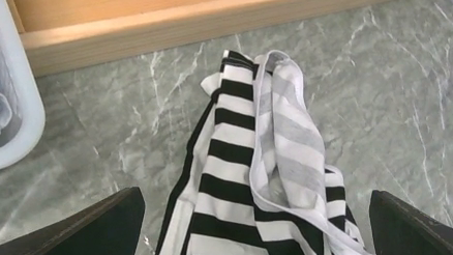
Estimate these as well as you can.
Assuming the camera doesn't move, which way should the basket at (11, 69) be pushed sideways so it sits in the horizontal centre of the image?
Right
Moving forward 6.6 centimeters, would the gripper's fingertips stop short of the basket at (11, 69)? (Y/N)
Y
